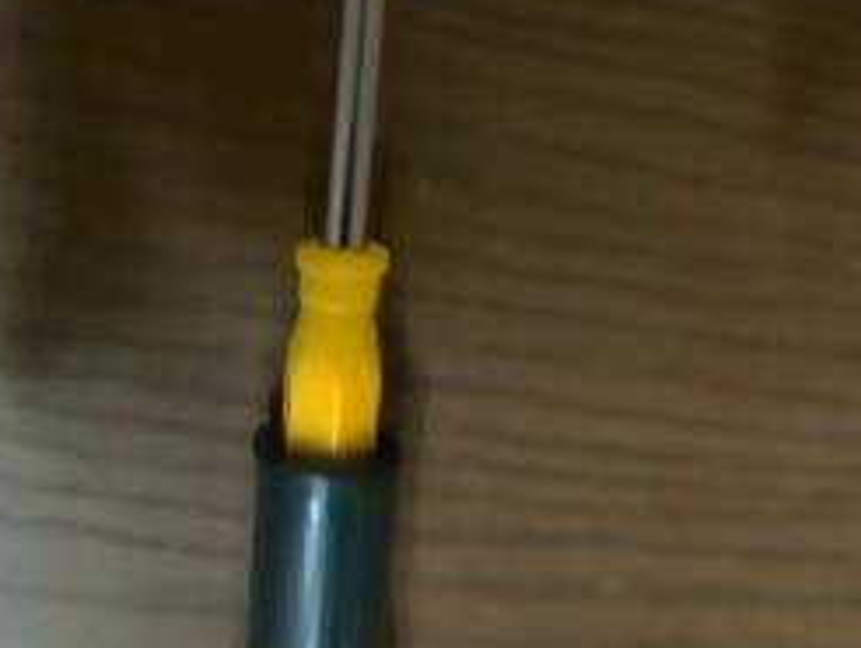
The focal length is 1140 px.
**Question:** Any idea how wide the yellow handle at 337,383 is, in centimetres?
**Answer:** 1.0 cm.

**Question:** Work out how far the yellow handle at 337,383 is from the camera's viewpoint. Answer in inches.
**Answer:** 5.1 in.

